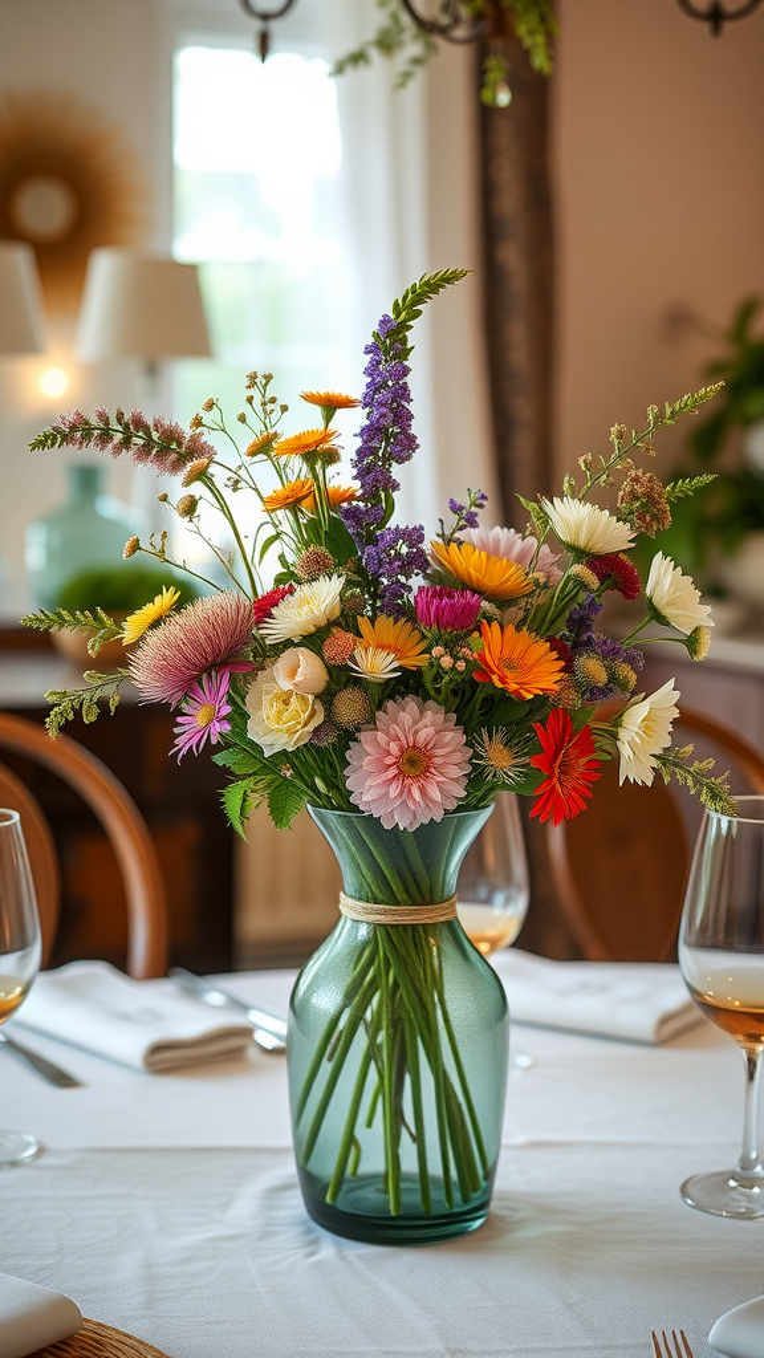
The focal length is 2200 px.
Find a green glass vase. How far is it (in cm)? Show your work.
Location: (398, 1044)
Opposite edges: (394, 1240), (398, 833)
Apparent size = √((398 - 394)² + (1240 - 833)²) = 407 px
Real size ≈ 24.5 cm
Distance = focal length · real size / apparent size = 2200 · 24.5 / 407 = 132.4 cm
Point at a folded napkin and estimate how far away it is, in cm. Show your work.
Location: (127, 1019)
Opposite edges: (31, 995), (251, 1045)
Apparent size = √((251 - 31)² + (1045 - 995)²) = 226 px
Real size ≈ 16.9 cm
Distance = focal length · real size / apparent size = 2200 · 16.9 / 226 = 164.5 cm
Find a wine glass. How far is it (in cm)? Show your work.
Location: (495, 881)
Opposite edges: (486, 956), (506, 792)
Apparent size = √((506 - 486)² + (956 - 792)²) = 165 px
Real size ≈ 12.3 cm
Distance = focal length · real size / apparent size = 2200 · 12.3 / 165 = 164.0 cm
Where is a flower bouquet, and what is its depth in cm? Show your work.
Location: (391, 732)
Opposite edges: (378, 325), (433, 1235)
Apparent size = √((433 - 378)² + (1235 - 325)²) = 912 px
Real size ≈ 54.1 cm
Distance = focal length · real size / apparent size = 2200 · 54.1 / 912 = 130.5 cm
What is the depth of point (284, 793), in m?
1.32
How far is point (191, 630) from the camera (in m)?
1.27
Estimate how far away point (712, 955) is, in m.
1.38
